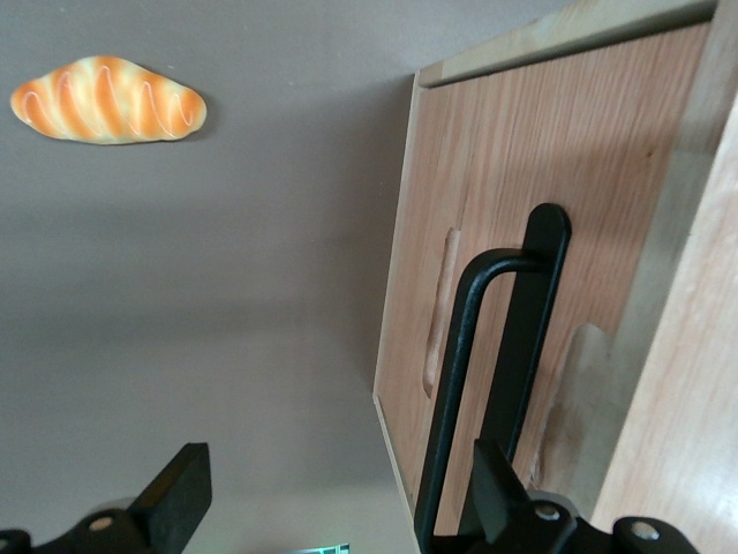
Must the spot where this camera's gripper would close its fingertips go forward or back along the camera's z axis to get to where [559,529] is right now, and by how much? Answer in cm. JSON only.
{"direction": "back", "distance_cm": 6.7}

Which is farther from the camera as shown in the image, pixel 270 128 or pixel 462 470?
pixel 270 128

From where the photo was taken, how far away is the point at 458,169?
0.958 feet

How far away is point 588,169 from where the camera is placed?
16.3 centimetres

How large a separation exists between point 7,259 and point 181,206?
158 millimetres

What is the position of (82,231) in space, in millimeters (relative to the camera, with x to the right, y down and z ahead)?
(-258, -46, 395)

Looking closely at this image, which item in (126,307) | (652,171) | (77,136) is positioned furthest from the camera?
(126,307)

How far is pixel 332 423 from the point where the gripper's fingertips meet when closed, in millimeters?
361

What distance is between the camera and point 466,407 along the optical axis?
0.251 meters

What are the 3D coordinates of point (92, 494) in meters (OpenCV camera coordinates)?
(-0.306, 0.231, 0.486)

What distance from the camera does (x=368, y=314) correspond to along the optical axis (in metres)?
0.471

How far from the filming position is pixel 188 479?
0.129m

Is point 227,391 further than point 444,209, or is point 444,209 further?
point 227,391

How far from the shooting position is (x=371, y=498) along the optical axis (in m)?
0.554

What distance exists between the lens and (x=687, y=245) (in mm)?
117

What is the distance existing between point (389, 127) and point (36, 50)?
0.286 meters

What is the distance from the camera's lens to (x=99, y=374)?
442 millimetres

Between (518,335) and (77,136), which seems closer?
(518,335)

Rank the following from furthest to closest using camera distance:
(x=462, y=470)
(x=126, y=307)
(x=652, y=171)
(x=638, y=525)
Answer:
(x=126, y=307)
(x=462, y=470)
(x=652, y=171)
(x=638, y=525)

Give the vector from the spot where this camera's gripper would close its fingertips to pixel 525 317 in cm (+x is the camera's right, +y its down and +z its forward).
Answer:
(7.9, -3.7, 3.2)

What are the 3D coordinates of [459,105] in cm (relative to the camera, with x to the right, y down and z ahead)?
(5.8, -11.8, 29.6)

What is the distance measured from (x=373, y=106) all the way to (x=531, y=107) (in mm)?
223

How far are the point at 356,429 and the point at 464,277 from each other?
371 millimetres

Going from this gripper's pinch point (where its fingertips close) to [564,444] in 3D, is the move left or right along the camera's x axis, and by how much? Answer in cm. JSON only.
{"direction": "right", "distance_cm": 8.5}

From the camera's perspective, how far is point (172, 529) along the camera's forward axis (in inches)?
4.67

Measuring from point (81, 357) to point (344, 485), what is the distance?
0.321 meters

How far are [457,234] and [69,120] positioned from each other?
30.2cm
